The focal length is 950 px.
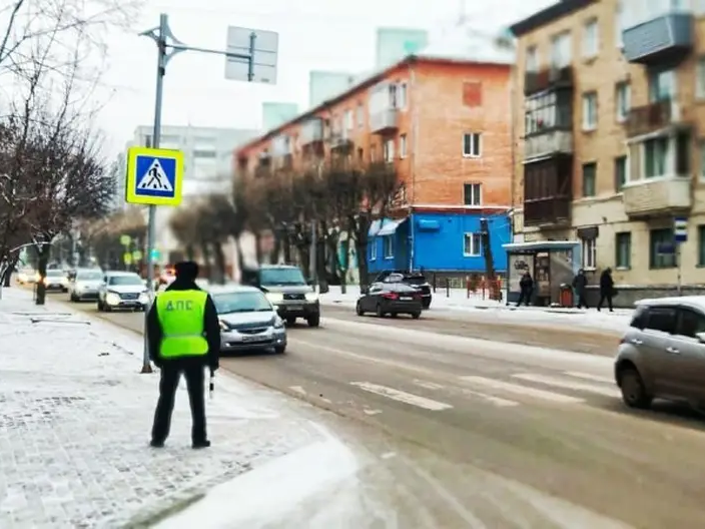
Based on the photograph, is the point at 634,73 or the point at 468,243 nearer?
the point at 634,73

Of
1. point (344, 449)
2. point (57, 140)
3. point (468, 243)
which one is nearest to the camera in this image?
point (344, 449)

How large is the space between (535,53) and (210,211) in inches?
103

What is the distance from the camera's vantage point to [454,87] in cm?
564

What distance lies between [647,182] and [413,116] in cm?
302

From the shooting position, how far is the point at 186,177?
640cm

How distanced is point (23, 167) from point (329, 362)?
674 centimetres

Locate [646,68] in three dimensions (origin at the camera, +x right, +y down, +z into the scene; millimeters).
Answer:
(1138, -758, 3671)

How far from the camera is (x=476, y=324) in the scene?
28.8m

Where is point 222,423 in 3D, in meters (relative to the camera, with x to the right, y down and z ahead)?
(-1.32, 1.61, 9.63)

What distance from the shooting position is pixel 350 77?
5020 millimetres

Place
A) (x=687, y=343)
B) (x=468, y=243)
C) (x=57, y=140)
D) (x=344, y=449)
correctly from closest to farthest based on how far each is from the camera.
(x=344, y=449), (x=687, y=343), (x=468, y=243), (x=57, y=140)

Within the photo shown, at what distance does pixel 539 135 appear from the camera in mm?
5456

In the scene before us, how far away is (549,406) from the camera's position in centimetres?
1108

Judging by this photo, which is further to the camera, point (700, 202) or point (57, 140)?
point (57, 140)

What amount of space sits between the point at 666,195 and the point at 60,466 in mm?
5171

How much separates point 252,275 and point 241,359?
11760mm

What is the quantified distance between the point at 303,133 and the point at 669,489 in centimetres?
355

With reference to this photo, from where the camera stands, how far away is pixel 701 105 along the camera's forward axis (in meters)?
3.36

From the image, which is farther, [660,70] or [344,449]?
[344,449]

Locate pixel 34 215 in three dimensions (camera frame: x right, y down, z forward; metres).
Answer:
(-4.58, -0.70, 13.66)

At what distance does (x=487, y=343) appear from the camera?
21.1 metres

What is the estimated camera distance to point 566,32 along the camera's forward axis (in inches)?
167
